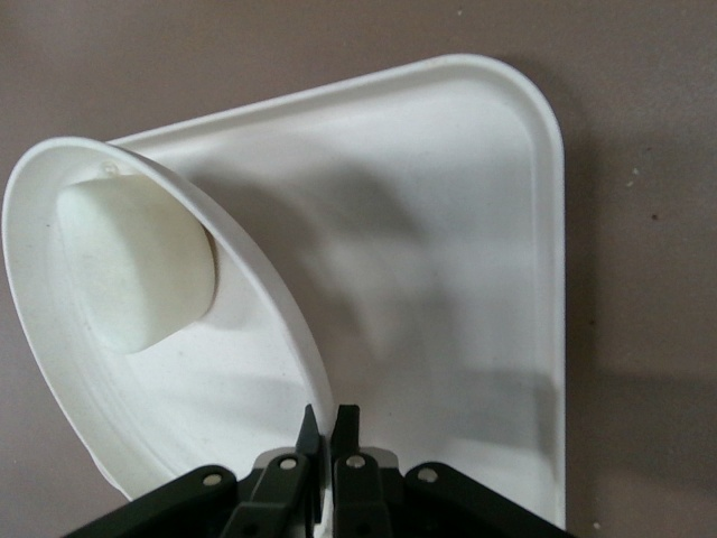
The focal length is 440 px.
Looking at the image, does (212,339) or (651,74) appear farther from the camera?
(212,339)

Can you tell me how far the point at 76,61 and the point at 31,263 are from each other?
0.13 m

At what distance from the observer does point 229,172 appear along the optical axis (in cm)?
20.3

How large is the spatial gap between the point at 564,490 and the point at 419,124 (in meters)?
0.14

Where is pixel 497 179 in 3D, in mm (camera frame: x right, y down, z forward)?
(45, -30, 144)

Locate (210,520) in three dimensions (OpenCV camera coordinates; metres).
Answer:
(-0.037, 0.060, 0.104)

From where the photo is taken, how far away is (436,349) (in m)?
0.17

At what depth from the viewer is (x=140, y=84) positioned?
232 mm

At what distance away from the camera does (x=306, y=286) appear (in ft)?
0.63

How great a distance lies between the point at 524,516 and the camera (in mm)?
93

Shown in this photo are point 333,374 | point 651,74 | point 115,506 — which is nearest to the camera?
point 651,74

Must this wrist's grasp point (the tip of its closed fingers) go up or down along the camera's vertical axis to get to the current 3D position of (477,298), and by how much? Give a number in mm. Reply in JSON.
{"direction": "up", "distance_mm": 50}

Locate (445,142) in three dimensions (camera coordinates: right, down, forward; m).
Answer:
(0.029, -0.044, 0.151)

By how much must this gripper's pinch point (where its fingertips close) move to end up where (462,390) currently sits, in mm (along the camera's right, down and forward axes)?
(49, -14, 1)

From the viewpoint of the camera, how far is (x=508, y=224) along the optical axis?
145mm

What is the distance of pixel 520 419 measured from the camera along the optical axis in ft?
0.51

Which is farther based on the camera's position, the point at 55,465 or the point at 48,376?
the point at 55,465

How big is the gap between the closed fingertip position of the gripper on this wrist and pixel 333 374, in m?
0.03

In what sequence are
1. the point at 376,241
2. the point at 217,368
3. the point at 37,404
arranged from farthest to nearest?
the point at 37,404
the point at 217,368
the point at 376,241

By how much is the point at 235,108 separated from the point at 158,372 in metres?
0.15

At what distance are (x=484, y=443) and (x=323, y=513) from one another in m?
0.07

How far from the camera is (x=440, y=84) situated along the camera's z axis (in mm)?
147

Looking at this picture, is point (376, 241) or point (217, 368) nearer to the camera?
point (376, 241)

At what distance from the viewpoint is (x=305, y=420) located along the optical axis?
0.476 feet

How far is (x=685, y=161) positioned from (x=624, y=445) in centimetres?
9.1

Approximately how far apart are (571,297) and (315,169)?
10.9 cm

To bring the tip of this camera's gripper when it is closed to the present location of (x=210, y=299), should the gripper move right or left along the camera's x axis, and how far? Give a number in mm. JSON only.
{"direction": "left", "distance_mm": 60}
